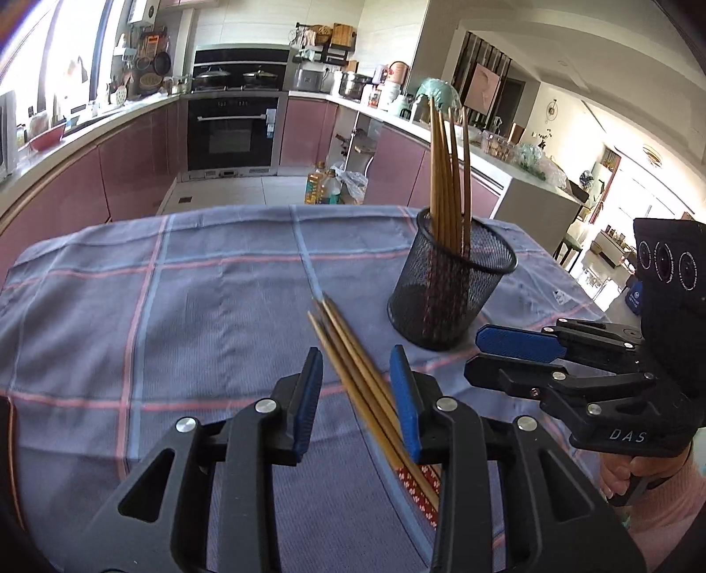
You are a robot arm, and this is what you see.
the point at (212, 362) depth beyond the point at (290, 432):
10.1 centimetres.
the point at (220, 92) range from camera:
150.4 centimetres.
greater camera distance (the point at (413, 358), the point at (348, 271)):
The point at (348, 271).
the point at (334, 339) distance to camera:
21.3 centimetres.
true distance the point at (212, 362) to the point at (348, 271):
16.1 centimetres.
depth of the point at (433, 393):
8.7 centimetres.
